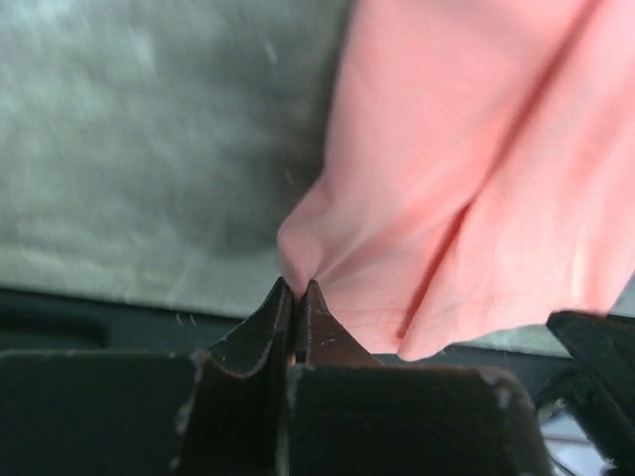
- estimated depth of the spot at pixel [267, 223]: 156 mm.
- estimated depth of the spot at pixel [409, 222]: 161 mm.
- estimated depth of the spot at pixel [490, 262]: 196 mm.
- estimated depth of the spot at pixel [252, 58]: 112 mm.
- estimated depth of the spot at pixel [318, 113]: 129 mm.
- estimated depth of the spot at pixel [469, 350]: 293 mm.
